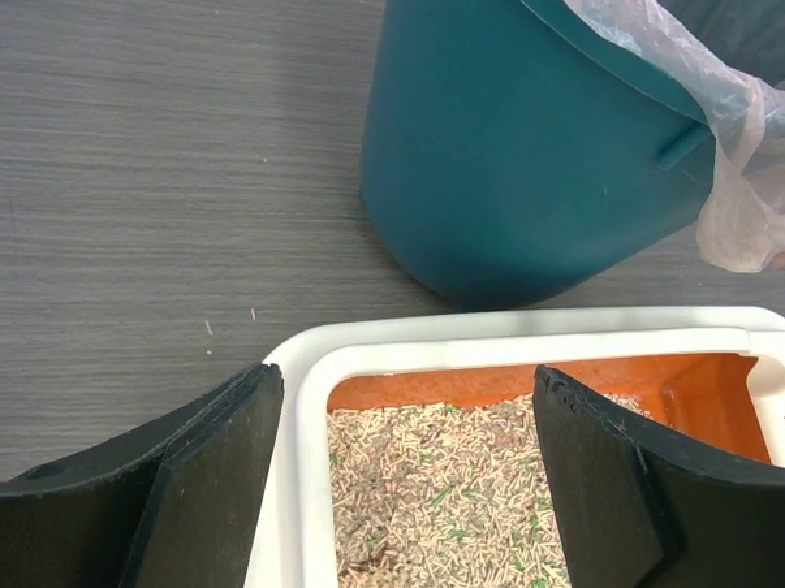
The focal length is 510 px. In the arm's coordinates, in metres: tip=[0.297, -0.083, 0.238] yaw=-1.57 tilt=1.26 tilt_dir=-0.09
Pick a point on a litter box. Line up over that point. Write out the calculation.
Litter box: pixel (733, 377)
Where the gripper would land: (330, 452)
Gap right in the image: about 0.263 m
Gap up in the image: about 0.048 m
Image right, in the arm's axes = (cos(yaw), sin(yaw)) = (cos(-1.57), sin(-1.57)) = (0.001, -1.000)
Image up, in the arm's axes = (-sin(yaw), cos(yaw)) = (1.000, 0.001)
Move = gap right * image right + gap up * image up = 0.263 * (0.001, -1.000) + 0.048 * (1.000, 0.001) = (0.048, -0.263) m
Target = tip + move = (0.297, -0.083) + (0.048, -0.263) = (0.345, -0.346) m
Distance to move = sqrt(0.048^2 + (-0.263)^2) = 0.267 m
Already lined up (within 0.02 m)? 0.267 >= 0.02, so no
